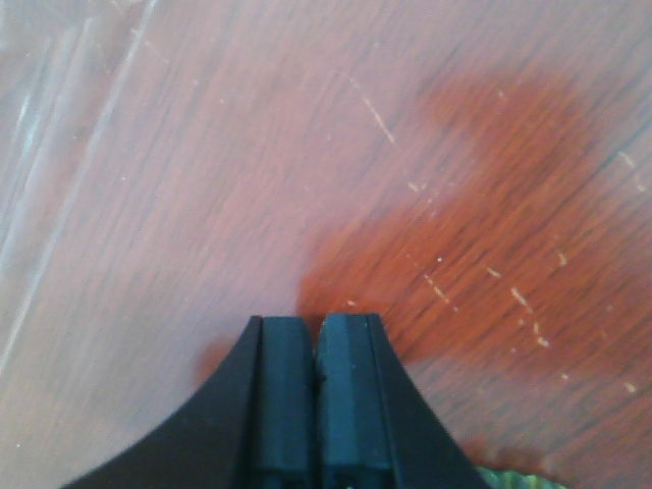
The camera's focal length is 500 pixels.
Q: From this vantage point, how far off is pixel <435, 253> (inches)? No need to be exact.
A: 4
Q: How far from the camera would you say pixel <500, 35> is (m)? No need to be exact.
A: 0.10
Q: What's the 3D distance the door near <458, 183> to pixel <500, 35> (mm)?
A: 29
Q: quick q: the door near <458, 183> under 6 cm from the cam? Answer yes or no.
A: no
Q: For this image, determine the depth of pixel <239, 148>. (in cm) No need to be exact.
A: 12
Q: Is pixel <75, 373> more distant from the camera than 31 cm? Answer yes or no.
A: no
